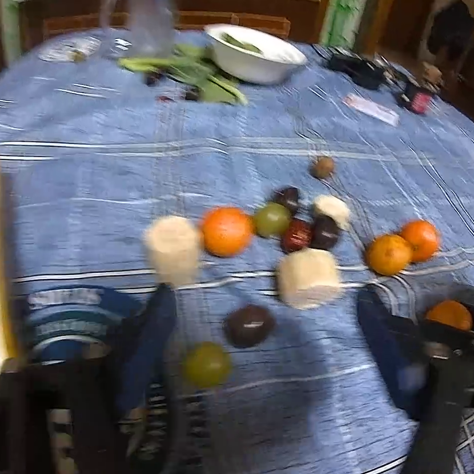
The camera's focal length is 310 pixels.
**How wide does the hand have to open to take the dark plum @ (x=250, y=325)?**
0.029 meters.

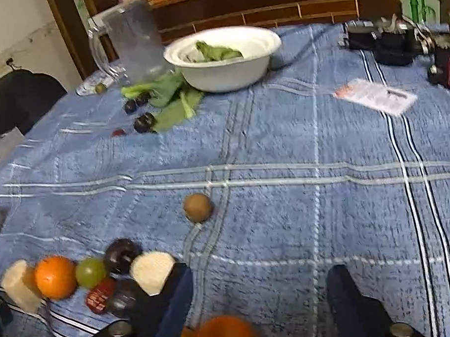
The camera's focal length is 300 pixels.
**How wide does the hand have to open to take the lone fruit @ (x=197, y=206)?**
0.022 meters.

